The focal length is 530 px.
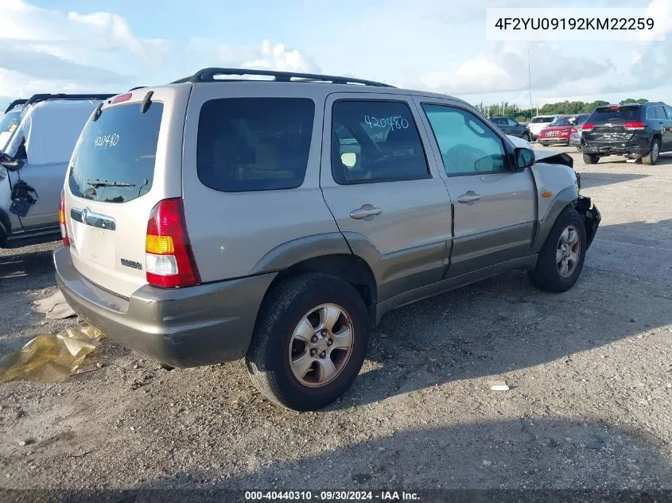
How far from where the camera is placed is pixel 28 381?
3.68 metres

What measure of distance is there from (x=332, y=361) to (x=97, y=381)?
1680 mm

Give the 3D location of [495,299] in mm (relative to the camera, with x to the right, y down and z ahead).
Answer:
(1483, 443, 4953)

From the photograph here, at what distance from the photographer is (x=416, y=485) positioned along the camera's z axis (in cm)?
256

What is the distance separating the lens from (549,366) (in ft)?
12.0

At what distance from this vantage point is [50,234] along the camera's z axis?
6379mm

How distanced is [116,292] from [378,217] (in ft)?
5.24

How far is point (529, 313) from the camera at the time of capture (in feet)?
15.0

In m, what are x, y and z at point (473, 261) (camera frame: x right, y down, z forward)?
(1.06, 0.07, 4.12)

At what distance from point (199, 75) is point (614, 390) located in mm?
3142

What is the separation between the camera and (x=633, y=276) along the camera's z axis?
5.41 metres

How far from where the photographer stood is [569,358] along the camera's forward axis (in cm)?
376

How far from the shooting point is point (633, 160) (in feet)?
56.4

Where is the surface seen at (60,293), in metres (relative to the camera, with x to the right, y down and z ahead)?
(-2.60, 0.40, 5.04)

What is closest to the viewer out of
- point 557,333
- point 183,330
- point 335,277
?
point 183,330

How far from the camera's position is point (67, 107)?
6.78 m

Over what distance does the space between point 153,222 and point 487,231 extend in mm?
2565

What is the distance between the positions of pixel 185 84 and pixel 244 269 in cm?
102

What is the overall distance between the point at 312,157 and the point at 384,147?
0.65m

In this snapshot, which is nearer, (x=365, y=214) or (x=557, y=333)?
(x=365, y=214)

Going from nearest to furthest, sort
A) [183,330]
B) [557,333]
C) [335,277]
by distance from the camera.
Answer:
[183,330] < [335,277] < [557,333]

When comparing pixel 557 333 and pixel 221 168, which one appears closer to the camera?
pixel 221 168

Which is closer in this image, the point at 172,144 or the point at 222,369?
the point at 172,144
